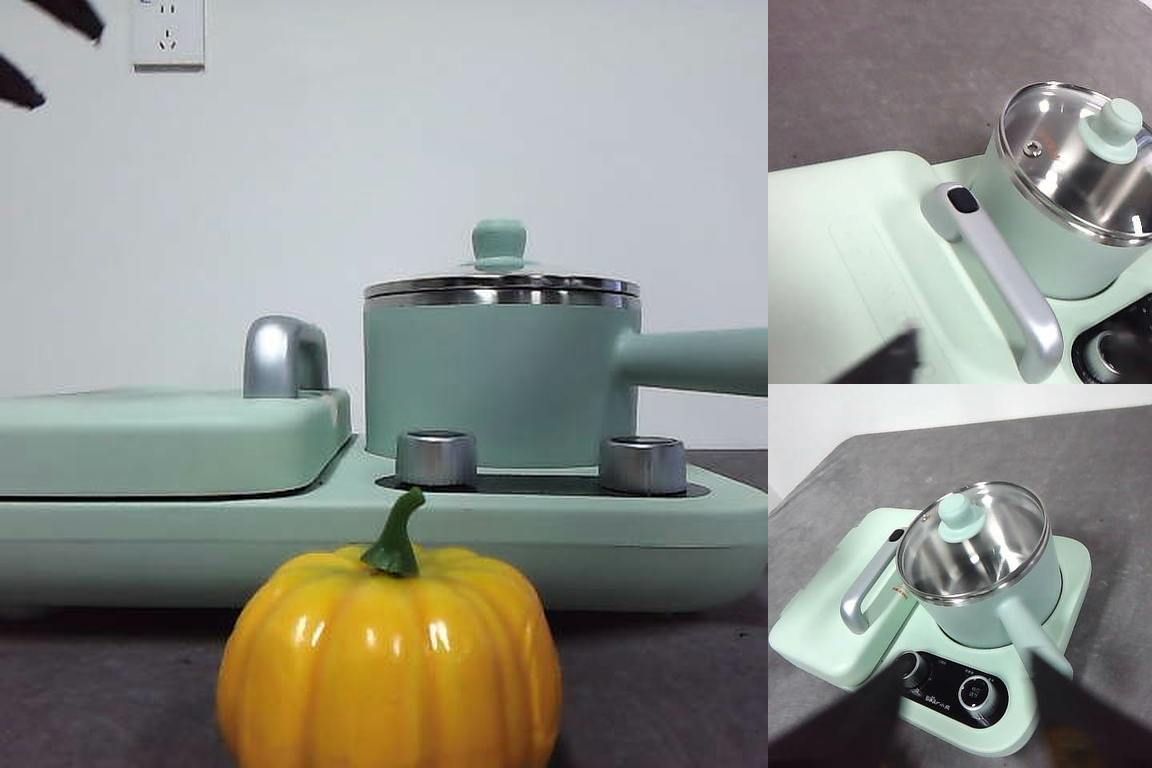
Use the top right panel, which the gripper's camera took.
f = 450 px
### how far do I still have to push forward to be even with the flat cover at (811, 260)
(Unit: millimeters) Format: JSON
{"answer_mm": 145}

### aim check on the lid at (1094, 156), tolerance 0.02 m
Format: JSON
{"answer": false}

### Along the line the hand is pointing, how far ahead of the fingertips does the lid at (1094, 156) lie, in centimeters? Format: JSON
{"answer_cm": 21.8}

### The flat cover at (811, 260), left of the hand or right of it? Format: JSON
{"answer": "left"}

